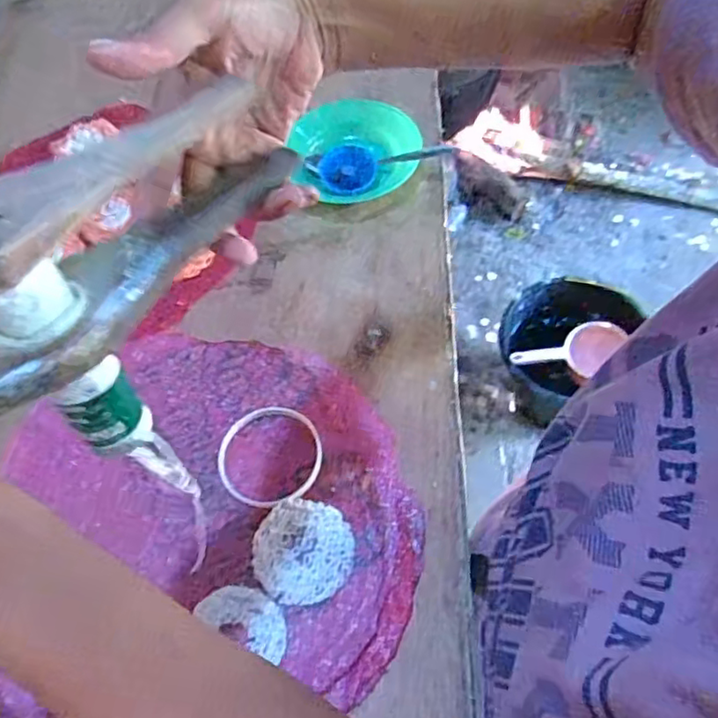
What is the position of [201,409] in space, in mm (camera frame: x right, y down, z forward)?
(-145, 47, 586)

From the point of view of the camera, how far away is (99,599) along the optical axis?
0.890 feet

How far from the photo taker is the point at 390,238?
67.1 centimetres

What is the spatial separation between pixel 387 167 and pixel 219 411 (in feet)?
1.06

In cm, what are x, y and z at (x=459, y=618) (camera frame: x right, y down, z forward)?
(7.7, 19.7, 48.2)

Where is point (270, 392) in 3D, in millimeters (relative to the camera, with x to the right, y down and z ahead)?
(-82, 31, 589)

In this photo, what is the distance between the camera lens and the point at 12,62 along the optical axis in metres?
0.87

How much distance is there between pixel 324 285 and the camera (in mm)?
657

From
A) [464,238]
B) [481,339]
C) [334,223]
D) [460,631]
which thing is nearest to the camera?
[460,631]

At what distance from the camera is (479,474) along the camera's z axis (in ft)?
4.82

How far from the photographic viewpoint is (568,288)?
1429 mm

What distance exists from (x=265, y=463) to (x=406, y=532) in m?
0.14

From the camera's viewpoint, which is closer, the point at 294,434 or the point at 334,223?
the point at 294,434

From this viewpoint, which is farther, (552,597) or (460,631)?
(460,631)

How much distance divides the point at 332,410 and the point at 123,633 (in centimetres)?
32.1

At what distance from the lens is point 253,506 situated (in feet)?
1.73

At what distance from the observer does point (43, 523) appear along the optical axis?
10.66 inches

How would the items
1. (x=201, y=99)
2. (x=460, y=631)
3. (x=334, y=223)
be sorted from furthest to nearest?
(x=334, y=223)
(x=460, y=631)
(x=201, y=99)

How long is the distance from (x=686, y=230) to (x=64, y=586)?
1.89 meters

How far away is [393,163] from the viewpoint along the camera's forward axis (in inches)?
27.36

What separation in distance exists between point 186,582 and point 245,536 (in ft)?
0.19

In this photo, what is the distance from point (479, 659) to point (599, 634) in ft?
0.72

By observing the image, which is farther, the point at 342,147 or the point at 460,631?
the point at 342,147
